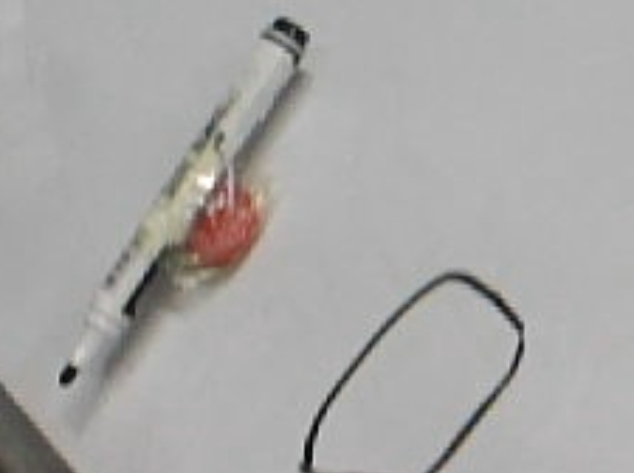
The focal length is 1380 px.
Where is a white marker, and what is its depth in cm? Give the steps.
Pixel: (271, 71)
Opposite edges: (64, 384), (297, 26)
Apparent size = sqrt((297 - 64)^2 + (384 - 26)^2) = 427 px
Real size: about 13.5 cm
Depth = focal length * real size / apparent size = 1380 * 13.5 / 427 = 43.6 cm
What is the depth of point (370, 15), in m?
0.44
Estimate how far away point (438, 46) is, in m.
0.42
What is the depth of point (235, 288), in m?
0.44
